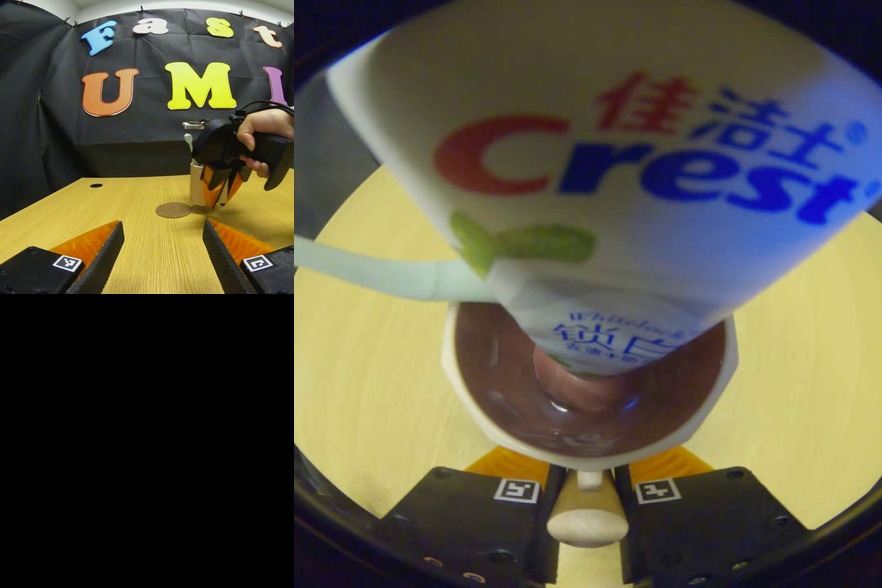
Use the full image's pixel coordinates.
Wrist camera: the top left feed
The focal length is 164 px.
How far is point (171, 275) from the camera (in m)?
0.169
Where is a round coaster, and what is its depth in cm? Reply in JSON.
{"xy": [173, 210], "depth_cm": 38.4}
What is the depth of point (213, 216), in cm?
34.0
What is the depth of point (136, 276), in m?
0.165
